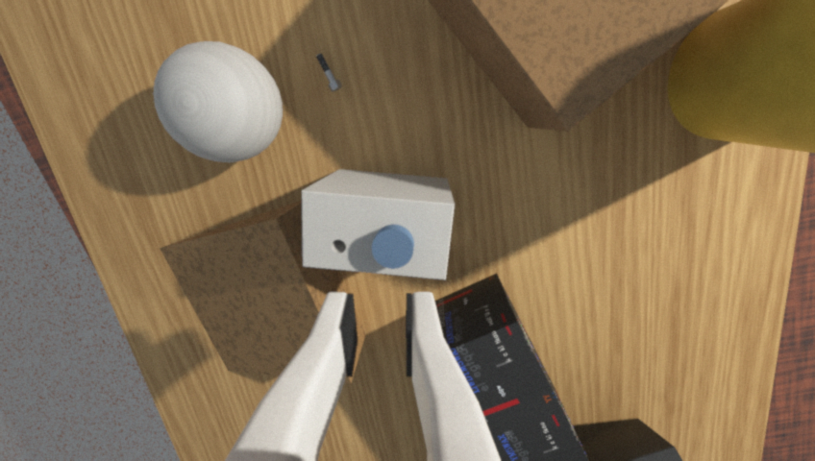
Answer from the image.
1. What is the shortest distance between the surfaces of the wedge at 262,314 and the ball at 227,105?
around 3.2 cm
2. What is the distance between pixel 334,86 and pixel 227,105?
around 6.0 cm
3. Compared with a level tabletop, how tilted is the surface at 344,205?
around 0°
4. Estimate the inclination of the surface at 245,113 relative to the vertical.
around 40°
